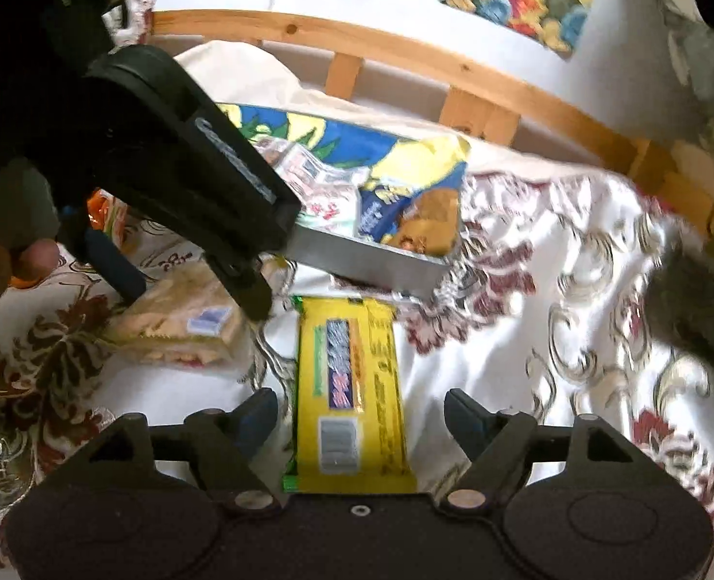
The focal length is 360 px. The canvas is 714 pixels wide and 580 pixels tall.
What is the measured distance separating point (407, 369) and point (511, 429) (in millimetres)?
107

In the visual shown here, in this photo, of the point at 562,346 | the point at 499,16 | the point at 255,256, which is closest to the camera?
the point at 255,256

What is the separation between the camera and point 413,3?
463mm

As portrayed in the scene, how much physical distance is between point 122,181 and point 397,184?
307mm

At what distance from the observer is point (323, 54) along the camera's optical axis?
0.499 m

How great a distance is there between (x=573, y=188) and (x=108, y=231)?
482mm

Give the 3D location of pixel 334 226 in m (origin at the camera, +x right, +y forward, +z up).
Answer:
(-0.018, 0.284, 0.051)

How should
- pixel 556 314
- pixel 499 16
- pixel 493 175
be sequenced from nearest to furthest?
pixel 556 314, pixel 493 175, pixel 499 16

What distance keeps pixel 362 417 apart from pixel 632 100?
68.3 centimetres

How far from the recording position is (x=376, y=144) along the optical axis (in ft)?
1.405

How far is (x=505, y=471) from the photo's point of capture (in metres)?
0.062

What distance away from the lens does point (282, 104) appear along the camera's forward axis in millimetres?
465

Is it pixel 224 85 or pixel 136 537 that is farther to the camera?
pixel 224 85

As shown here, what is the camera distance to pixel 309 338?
0.178 metres

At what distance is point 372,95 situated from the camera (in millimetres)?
531

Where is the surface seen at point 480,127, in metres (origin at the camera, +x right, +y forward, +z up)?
(0.190, 0.501, 0.254)

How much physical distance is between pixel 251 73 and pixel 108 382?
0.494m

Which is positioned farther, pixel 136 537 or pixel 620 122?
pixel 620 122

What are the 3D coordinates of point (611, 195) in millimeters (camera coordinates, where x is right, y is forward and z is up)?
(276, 315, 107)

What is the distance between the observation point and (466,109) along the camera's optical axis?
1.611 feet

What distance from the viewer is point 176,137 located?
0.078 metres

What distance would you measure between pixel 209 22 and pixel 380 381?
68.1cm
